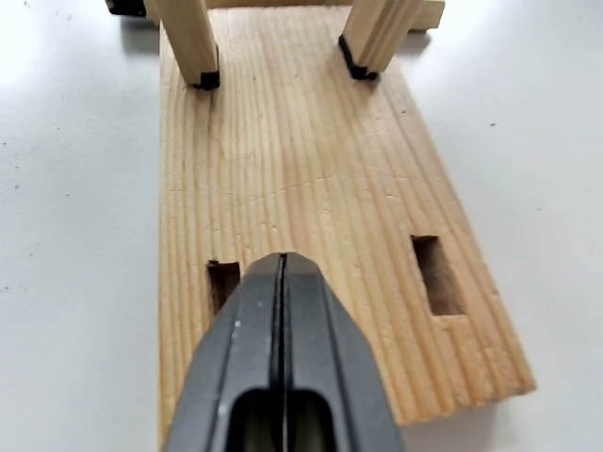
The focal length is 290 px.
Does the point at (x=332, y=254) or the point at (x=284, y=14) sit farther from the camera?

the point at (x=284, y=14)

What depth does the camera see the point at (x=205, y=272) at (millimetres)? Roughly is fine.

114 millimetres

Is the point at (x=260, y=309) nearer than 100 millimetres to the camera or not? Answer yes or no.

yes

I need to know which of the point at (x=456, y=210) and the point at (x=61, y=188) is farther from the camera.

the point at (x=61, y=188)

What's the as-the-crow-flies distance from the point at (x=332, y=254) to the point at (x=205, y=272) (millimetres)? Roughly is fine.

51 millimetres

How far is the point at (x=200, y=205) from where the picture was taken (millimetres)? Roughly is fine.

125 millimetres

